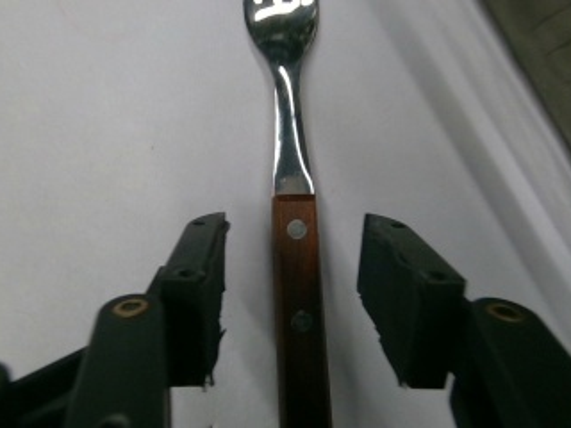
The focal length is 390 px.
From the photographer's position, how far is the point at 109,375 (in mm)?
49

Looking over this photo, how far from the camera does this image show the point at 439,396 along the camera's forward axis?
12.0cm

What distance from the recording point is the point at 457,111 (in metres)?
0.13

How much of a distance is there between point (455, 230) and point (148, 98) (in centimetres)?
10.6

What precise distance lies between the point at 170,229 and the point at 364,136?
0.07m

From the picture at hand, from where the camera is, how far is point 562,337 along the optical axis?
0.13 metres

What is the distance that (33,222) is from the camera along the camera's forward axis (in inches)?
4.58

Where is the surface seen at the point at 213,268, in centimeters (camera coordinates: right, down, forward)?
(-1.5, 1.1, 7.6)

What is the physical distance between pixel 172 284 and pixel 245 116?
71mm

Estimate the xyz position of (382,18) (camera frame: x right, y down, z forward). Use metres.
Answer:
(0.031, -0.064, 0.129)

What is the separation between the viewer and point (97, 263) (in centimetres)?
11.7

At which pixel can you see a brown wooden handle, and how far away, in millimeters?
(297, 275), 114 millimeters

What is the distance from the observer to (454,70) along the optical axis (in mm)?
130

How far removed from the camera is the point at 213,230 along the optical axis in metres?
0.09

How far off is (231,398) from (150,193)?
0.224ft
